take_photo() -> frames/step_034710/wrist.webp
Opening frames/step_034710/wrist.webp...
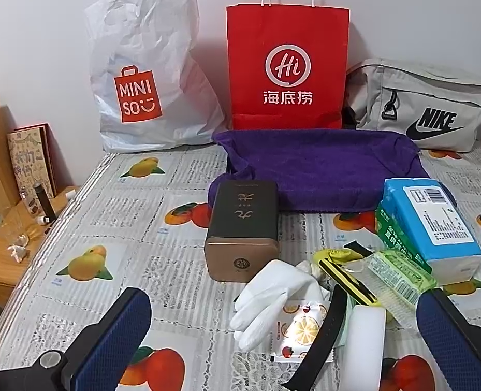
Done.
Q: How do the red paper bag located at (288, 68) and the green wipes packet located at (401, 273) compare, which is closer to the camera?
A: the green wipes packet
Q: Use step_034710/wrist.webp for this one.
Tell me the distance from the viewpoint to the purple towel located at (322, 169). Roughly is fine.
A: 54 centimetres
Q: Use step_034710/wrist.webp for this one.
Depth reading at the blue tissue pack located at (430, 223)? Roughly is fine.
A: 34 centimetres
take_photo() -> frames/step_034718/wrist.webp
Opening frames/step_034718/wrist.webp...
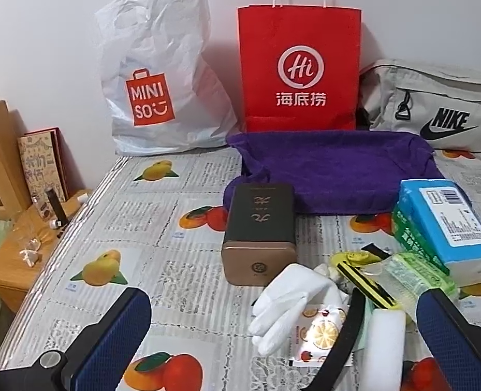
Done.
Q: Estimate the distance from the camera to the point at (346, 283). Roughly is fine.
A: 34 centimetres
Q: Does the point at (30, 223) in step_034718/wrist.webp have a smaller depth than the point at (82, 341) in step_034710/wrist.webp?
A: no
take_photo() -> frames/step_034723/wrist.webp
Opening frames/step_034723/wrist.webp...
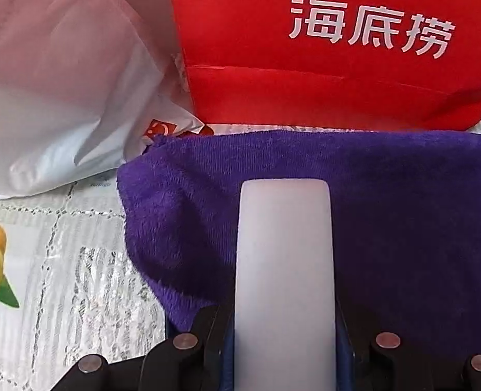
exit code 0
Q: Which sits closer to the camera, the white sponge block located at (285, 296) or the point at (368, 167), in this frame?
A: the white sponge block located at (285, 296)
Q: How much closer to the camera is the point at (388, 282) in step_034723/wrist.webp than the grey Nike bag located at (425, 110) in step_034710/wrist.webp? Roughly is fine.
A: 40 centimetres
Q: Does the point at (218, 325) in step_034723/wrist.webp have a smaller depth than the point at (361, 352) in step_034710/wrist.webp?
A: yes
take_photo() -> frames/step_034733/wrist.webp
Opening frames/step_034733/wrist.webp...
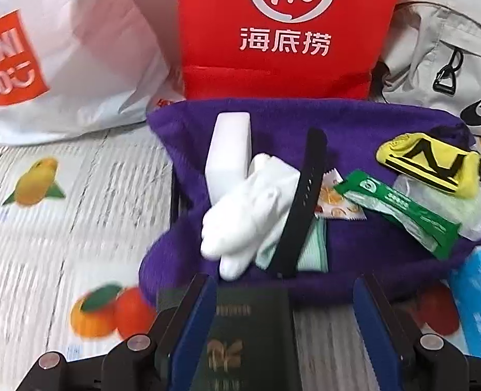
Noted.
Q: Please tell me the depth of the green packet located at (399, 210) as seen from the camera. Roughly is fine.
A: 26 centimetres
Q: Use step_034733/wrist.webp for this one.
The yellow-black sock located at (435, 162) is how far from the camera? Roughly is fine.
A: 27 centimetres
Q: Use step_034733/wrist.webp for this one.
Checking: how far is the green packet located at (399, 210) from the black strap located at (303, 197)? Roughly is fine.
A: 10 centimetres
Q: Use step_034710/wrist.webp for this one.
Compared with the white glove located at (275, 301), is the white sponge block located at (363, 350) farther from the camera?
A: no
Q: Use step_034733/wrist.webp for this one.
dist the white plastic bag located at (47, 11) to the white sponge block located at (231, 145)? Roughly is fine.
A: 20 centimetres
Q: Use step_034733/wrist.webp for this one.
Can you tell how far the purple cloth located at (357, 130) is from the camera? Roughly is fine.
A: 35 centimetres
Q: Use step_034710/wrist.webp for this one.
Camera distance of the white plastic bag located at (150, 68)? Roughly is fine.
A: 50 centimetres
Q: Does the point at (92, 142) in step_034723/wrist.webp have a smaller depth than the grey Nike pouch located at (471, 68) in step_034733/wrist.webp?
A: yes
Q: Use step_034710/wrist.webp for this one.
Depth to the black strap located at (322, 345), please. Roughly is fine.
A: 26 centimetres
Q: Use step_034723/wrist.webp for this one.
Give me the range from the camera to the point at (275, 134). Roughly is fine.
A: 18 centimetres
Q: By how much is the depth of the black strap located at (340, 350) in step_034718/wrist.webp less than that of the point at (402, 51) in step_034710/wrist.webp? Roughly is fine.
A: 38 centimetres
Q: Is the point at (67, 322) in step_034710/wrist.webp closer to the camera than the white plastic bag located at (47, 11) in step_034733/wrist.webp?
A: no
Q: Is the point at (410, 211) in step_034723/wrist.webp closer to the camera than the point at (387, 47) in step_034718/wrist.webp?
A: yes
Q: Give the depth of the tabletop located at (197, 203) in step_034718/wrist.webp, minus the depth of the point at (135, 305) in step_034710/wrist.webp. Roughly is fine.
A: 40 centimetres
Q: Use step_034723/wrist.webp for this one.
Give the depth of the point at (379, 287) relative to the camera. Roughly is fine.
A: 16 centimetres
